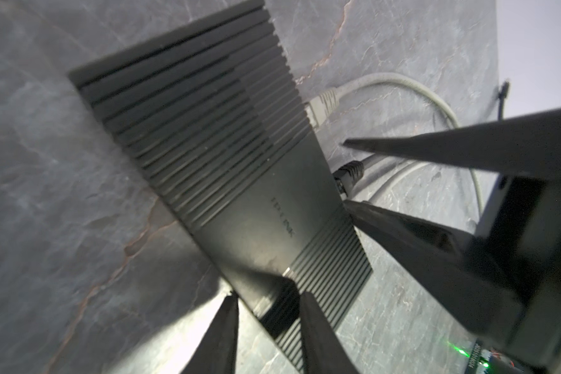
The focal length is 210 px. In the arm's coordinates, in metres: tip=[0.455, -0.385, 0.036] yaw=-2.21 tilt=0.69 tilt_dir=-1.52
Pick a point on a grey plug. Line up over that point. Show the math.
Grey plug: pixel (322, 107)
Going straight down, the gripper lands at: (263, 308)
Offset right in the picture ~ 0.043 m
Offset up in the picture ~ 0.089 m
Picture right, in the arm's axes = (cos(yaw), sin(yaw)) = (cos(-2.21), sin(-2.21)) = (-0.597, -0.803)
Picture up, in the arm's axes = (-sin(yaw), cos(yaw)) = (0.803, -0.597)
Move = offset right * picture right + offset up * picture up = 0.043 * (-0.597, -0.803) + 0.089 * (0.803, -0.597) = (0.046, -0.088) m
Goal = tip + move = (0.455, -0.385) + (0.046, -0.088) = (0.501, -0.473) m
Distance to move = sqrt(0.046**2 + (-0.088)**2) = 0.099 m
Lined up before the move (within 0.02 m)? 0.099 >= 0.02, so no
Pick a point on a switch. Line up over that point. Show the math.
Switch: pixel (220, 146)
Going straight down, the gripper lands at: (263, 308)
Offset right in the picture ~ -0.021 m
Offset up in the picture ~ 0.064 m
Picture right, in the arm's axes = (cos(yaw), sin(yaw)) = (cos(-2.21), sin(-2.21)) = (-0.597, -0.803)
Picture up, in the arm's axes = (-sin(yaw), cos(yaw)) = (0.803, -0.597)
Move = offset right * picture right + offset up * picture up = -0.021 * (-0.597, -0.803) + 0.064 * (0.803, -0.597) = (0.064, -0.021) m
Goal = tip + move = (0.455, -0.385) + (0.064, -0.021) = (0.519, -0.406) m
Distance to move = sqrt(0.064**2 + (-0.021)**2) = 0.067 m
Lined up before the move (within 0.02 m)? 0.067 >= 0.02, so no
